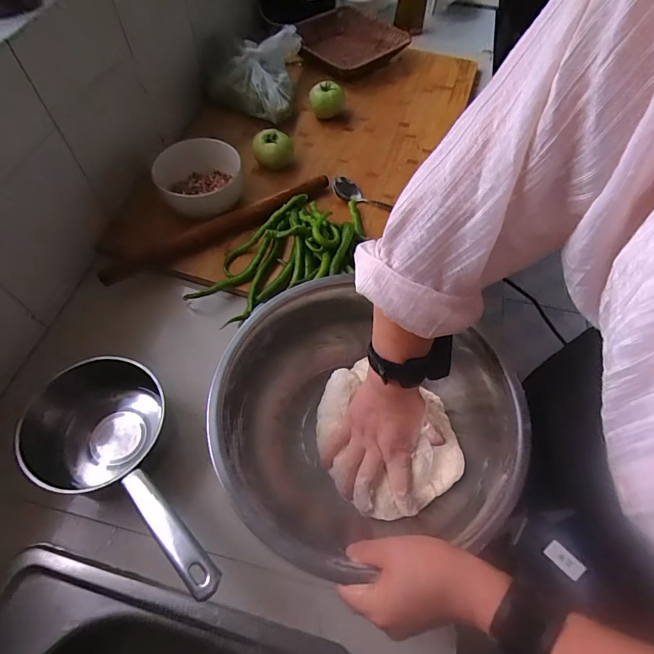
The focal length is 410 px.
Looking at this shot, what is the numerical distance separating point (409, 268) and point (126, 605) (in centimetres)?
43.8

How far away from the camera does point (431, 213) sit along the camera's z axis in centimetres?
27.3

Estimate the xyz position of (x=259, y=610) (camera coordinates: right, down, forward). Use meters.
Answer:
(-0.071, 0.299, 0.430)

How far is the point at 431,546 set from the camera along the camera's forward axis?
0.324 m

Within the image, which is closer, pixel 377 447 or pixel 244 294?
pixel 377 447

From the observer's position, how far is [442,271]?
30.4 centimetres

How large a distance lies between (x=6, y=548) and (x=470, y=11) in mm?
1497

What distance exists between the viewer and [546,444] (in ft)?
1.833

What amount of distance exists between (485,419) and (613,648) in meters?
0.297

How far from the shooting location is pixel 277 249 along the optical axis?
2.041ft

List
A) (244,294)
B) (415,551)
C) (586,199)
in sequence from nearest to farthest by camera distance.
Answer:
(586,199)
(415,551)
(244,294)

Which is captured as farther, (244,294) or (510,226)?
(244,294)

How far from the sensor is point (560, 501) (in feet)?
1.768

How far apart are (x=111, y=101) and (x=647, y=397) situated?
0.785 m

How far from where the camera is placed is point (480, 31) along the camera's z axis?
114.2cm

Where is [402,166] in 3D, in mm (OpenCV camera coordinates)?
(138, -294, 757)

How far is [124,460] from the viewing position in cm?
49.4

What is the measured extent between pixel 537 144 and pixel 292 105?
72.6 cm

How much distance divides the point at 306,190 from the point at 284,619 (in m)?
0.602

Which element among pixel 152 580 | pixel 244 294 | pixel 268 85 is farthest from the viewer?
pixel 268 85

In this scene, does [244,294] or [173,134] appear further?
[173,134]

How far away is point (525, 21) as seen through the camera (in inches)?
68.05

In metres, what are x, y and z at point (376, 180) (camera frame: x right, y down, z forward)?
(0.089, -0.263, 0.739)
